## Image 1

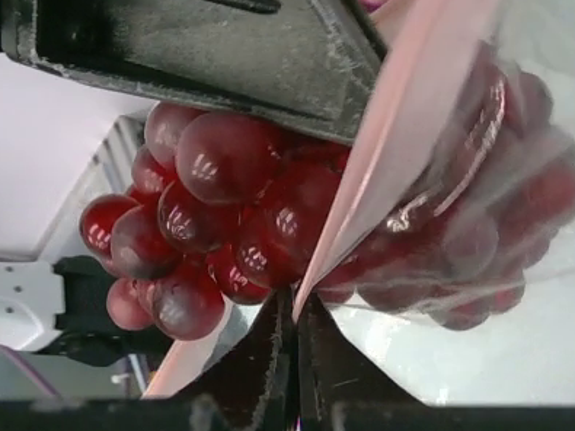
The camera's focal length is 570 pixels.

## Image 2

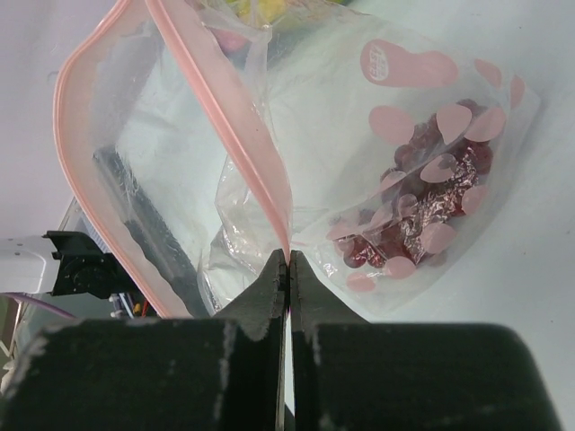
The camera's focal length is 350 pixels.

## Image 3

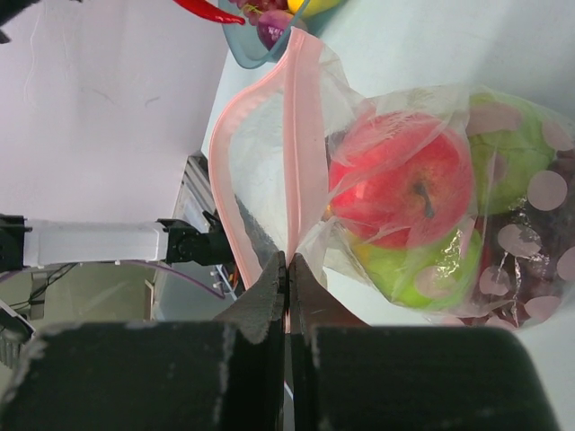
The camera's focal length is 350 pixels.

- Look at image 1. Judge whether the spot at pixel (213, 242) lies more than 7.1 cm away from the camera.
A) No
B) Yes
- B)
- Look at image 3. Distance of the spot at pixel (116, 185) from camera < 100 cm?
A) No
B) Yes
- B)
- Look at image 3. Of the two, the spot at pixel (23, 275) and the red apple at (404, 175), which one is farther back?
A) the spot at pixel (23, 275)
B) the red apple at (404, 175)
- A)
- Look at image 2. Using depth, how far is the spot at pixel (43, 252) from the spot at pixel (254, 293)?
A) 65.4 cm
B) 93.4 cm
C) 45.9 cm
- C)
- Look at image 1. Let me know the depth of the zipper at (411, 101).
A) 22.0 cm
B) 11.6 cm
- B)
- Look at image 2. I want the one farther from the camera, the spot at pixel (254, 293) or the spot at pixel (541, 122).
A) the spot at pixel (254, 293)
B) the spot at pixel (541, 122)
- B)
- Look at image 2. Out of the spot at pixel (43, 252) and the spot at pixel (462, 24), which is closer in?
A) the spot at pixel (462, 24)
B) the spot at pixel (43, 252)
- A)
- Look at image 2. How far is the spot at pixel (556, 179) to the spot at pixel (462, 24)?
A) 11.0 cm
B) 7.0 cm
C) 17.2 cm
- C)
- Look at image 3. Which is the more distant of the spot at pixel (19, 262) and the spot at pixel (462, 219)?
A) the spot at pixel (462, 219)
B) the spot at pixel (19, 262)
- B)
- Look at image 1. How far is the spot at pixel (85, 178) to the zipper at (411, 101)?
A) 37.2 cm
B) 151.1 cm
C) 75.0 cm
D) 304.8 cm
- C)
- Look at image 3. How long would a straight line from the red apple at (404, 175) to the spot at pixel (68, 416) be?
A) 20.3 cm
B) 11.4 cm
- A)
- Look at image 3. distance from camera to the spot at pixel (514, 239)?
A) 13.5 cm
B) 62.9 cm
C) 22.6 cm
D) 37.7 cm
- C)
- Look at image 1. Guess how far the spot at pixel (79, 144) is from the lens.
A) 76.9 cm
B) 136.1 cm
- A)
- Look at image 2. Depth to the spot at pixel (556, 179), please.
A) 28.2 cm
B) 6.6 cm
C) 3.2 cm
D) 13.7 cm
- A)
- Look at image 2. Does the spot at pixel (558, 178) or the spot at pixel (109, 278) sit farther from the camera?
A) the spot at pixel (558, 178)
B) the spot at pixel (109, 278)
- B)
